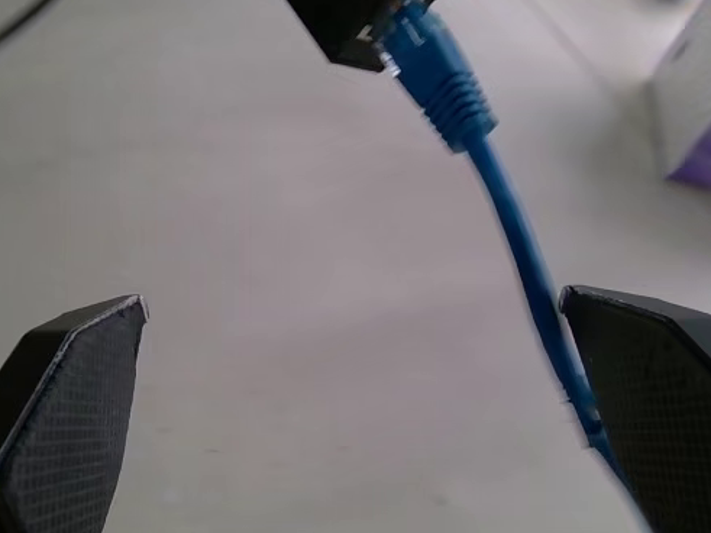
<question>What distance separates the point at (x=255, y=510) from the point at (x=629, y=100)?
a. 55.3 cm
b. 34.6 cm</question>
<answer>b</answer>
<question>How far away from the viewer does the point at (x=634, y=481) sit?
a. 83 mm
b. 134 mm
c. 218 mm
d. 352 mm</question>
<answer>a</answer>
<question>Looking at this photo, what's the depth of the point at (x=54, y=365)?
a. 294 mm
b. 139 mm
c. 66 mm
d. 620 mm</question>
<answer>c</answer>
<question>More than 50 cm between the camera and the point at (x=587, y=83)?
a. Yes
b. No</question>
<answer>b</answer>
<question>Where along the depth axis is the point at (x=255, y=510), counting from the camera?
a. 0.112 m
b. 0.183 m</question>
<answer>b</answer>
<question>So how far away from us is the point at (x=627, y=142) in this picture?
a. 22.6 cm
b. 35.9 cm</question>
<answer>b</answer>
